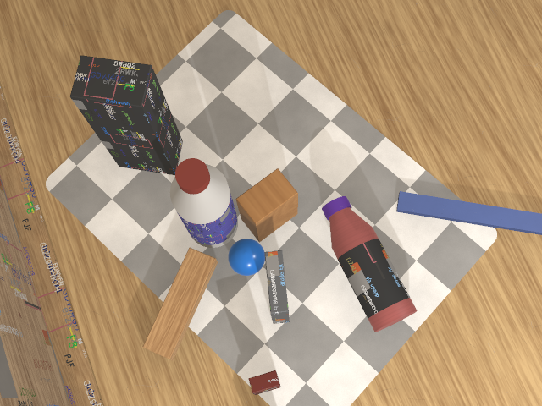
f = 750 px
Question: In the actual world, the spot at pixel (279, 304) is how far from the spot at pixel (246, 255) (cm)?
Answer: About 8.1 centimetres.

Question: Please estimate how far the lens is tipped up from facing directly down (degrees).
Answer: About 16 deg.

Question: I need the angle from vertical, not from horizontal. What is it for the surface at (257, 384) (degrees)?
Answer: About 90 deg.

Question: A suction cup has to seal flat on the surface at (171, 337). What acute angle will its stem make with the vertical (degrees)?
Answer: About 0 deg.

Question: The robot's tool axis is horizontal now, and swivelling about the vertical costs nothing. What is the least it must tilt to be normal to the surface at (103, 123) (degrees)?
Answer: About 0 deg.

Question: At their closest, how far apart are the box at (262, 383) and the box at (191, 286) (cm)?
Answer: About 8.5 centimetres.

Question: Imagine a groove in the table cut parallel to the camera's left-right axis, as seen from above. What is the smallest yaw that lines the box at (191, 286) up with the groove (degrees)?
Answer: About 67 deg.

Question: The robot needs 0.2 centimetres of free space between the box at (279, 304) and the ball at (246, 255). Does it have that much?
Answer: Yep.

